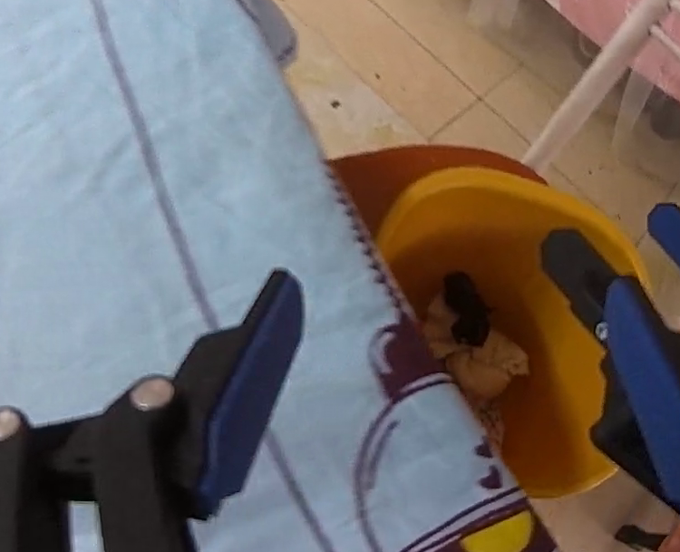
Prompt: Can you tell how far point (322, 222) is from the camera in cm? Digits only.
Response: 24.3

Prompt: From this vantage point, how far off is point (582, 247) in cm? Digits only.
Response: 16.4

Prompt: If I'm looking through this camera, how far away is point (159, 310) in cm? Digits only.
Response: 22.1

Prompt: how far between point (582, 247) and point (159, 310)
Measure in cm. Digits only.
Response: 16.2

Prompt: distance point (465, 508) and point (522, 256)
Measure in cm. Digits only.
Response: 29.4

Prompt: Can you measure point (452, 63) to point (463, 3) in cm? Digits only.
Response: 22.1

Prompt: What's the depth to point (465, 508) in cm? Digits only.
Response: 21.0

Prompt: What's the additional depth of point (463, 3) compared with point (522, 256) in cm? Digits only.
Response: 84.6

